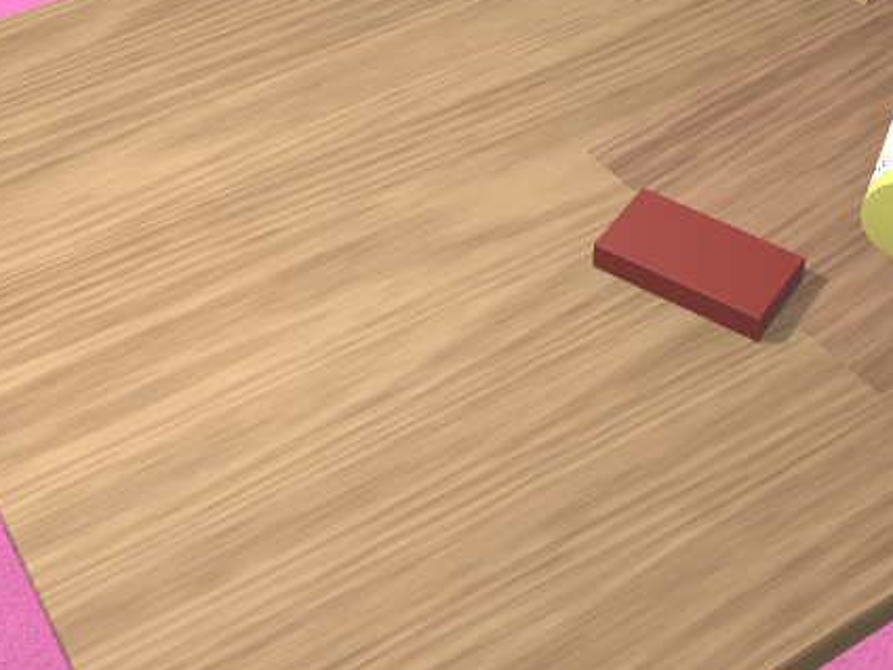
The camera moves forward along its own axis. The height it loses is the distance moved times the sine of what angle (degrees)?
49
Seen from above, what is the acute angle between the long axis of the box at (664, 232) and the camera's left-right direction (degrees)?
36
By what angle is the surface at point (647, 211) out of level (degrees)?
0
